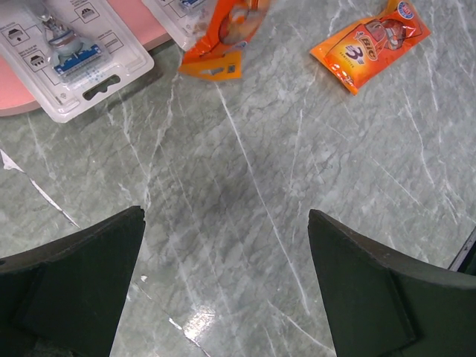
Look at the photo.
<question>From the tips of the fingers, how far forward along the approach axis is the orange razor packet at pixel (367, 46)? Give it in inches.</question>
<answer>About 10.4 in.</answer>
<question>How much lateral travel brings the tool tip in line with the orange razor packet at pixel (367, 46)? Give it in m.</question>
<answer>Right: 0.159 m.</answer>
